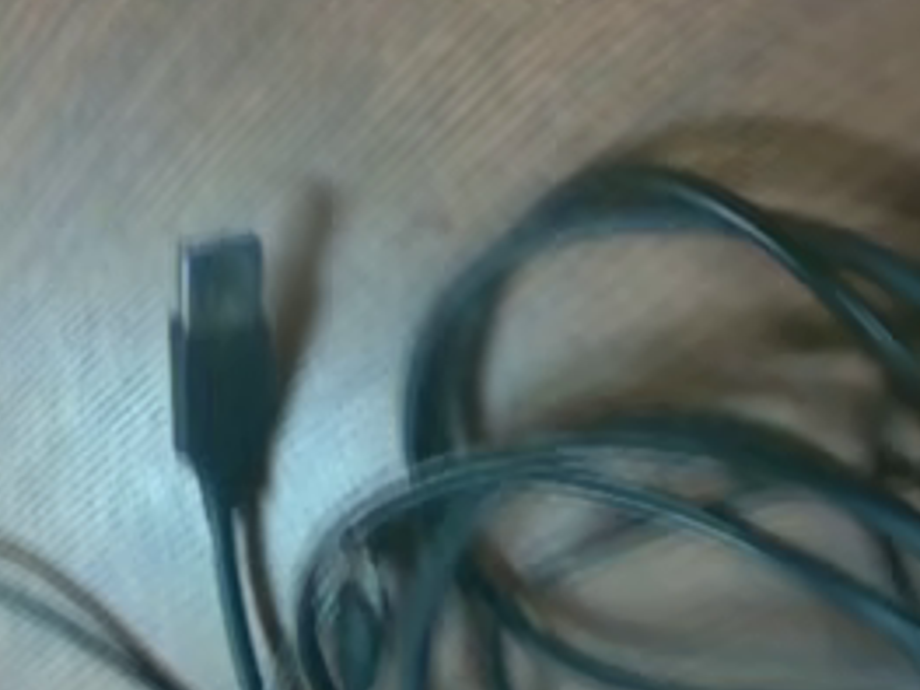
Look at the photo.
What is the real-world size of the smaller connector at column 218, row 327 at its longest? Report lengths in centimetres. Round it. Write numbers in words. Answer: four centimetres
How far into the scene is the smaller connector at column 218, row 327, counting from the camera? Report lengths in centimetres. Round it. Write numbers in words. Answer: eighteen centimetres
